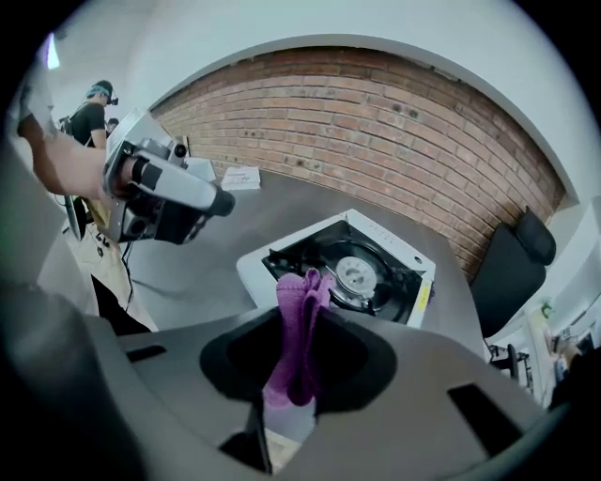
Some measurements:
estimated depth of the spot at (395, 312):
167 mm.
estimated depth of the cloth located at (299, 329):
82 mm.
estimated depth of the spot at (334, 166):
650 mm.
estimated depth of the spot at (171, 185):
88 mm.
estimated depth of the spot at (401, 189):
554 mm.
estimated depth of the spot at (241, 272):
203 mm.
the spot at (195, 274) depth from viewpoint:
261 mm.
